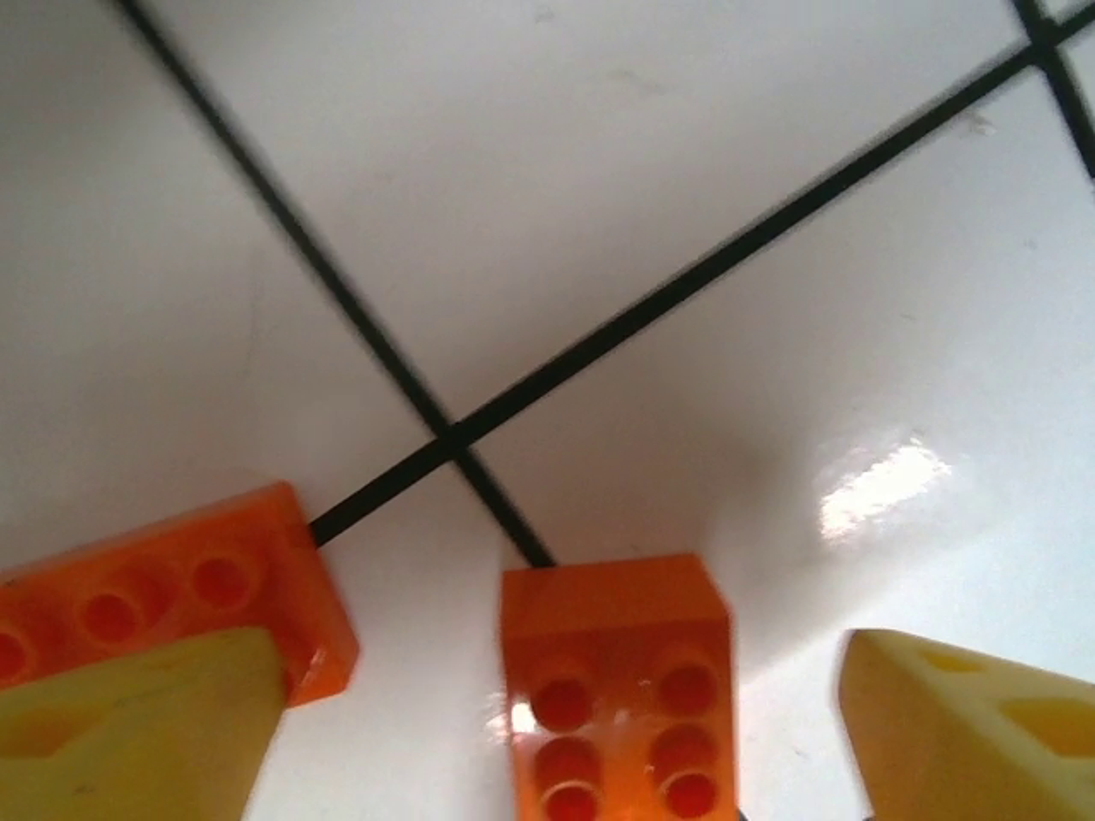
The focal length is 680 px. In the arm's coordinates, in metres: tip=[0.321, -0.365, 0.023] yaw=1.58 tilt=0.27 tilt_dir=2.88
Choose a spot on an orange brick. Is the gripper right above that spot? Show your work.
Orange brick: at (613, 645)
Going straight down, the gripper lands at: (554, 660)
Gap right in the image ≈ 0.007 m
Gap up in the image ≈ 0.005 m
Image right, in the arm's axes = (cos(yaw), sin(yaw)) = (cos(1.58), sin(1.58)) = (-0.009, 1.000)
Image up, in the arm's axes = (-sin(yaw), cos(yaw)) = (-1.000, -0.009)
Move = gap right * image right + gap up * image up = 0.007 * (-0.009, 1.000) + 0.005 * (-1.000, -0.009) = (-0.005, 0.007) m
New position = tip + move = (0.321, -0.365) + (-0.005, 0.007) = (0.316, -0.358) m
Distance to move = sqrt((-0.005)^2 + 0.007^2) = 0.009 m
Lined up (within 0.02 m)? 0.009 < 0.02, so yes
